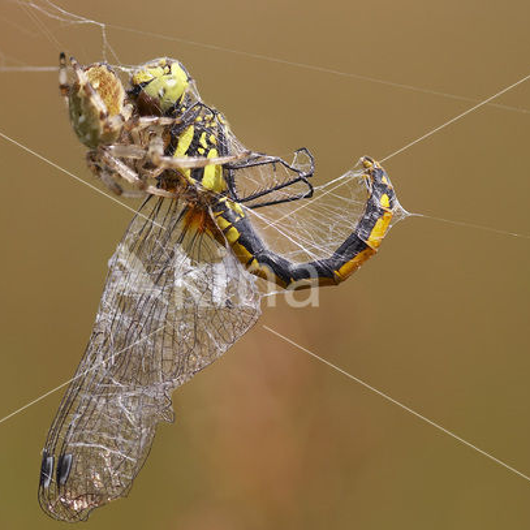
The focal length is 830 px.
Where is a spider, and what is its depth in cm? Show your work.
Location: (132, 121)
Opposite edges: (59, 57), (188, 171)
Apparent size = √((188 − 59)² + (171 − 57)²) = 172 px
True size ≈ 1.2 cm
Distance = focal length × true size ÷ apparent size = 830 × 1.2 ÷ 172 = 5.8 cm
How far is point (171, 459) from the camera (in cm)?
7.9
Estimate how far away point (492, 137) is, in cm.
8.5
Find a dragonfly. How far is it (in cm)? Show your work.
Location: (175, 266)
Opposite edges: (81, 520), (222, 117)
Apparent size = √((222 − 81)² + (520 − 117)²) = 427 px
True size ≈ 3.3 cm
Distance = focal length × true size ÷ apparent size = 830 × 3.3 ÷ 427 = 6.4 cm
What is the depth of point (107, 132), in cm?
5.6
